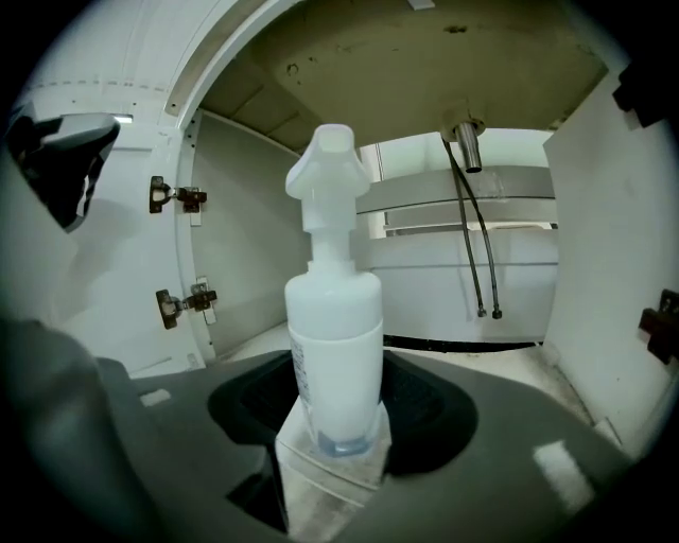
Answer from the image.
Is there a white pump bottle in this image?
yes

